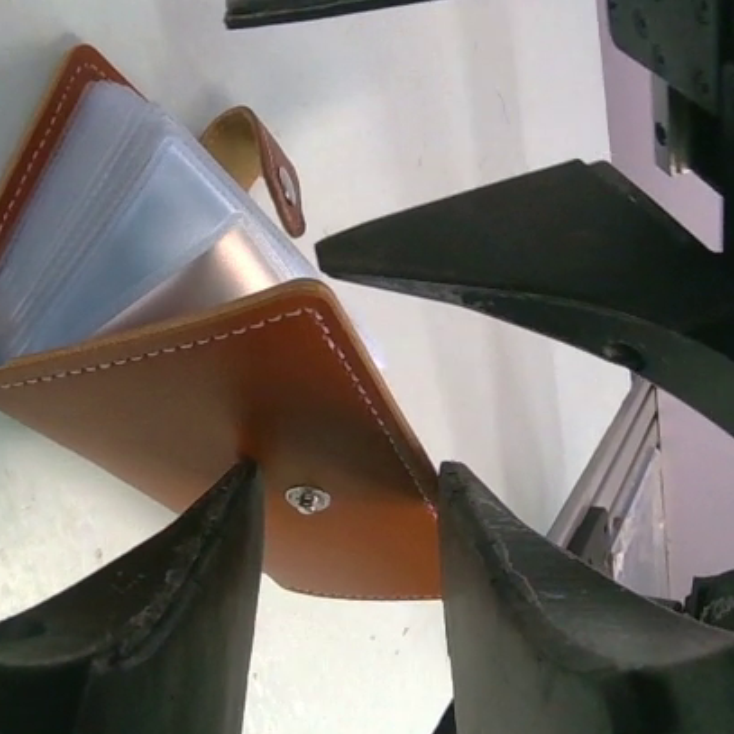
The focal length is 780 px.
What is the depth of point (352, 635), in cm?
26.8
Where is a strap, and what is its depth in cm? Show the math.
Location: (237, 139)
Opposite edges: (217, 117), (300, 207)
Span in the image = √((300 − 217)² + (207 − 117)²) = 122 px
Actual span ≈ 3.1 cm
Depth = focal length × actual span / span in the image = 780 × 3.1 / 122 = 19.8 cm
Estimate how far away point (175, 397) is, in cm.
13.3
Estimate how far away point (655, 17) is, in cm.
15.1
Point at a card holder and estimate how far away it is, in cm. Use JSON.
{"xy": [201, 386], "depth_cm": 12.9}
